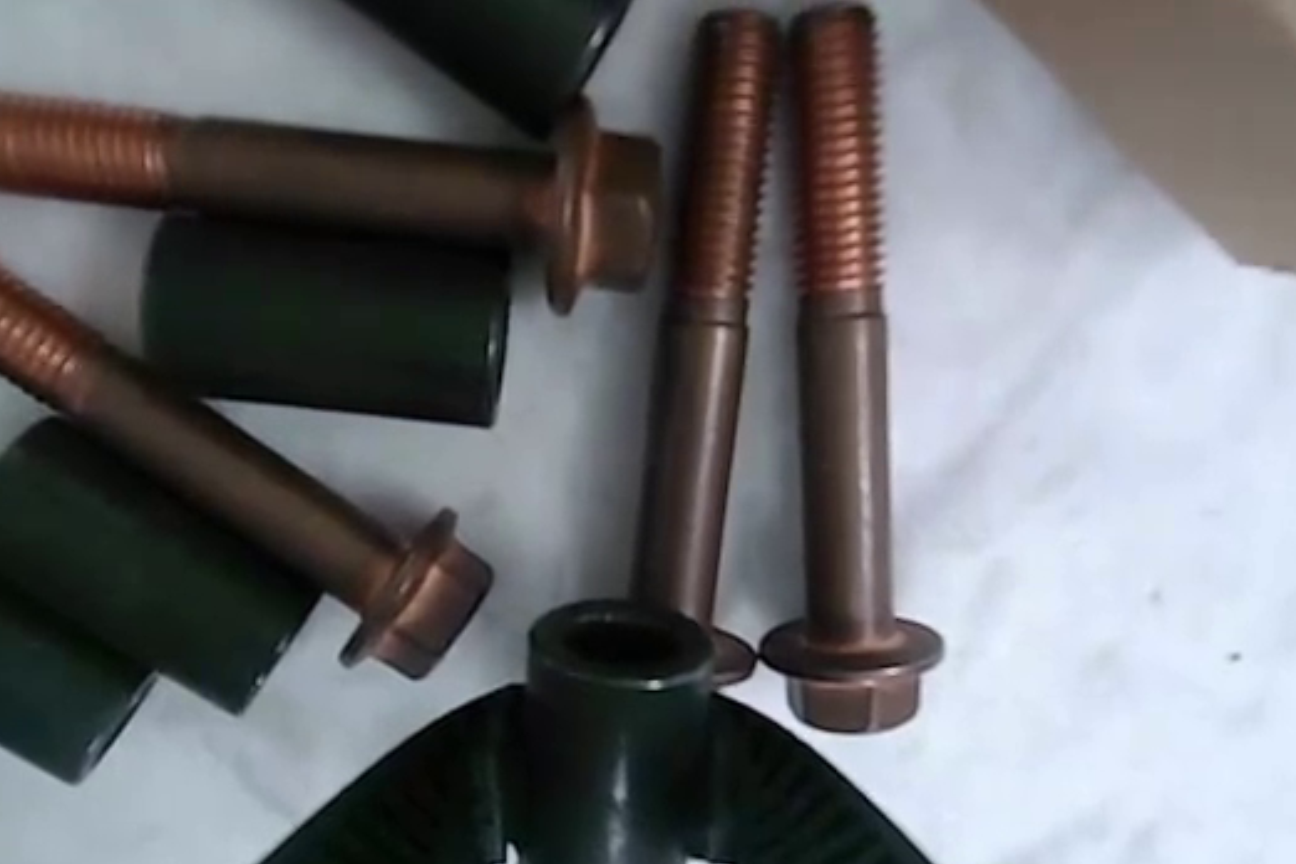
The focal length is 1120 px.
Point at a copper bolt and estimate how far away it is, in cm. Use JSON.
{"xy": [582, 199], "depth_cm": 10.7}
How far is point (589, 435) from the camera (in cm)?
12.8
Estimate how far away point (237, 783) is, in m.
0.138
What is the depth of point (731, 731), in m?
0.121
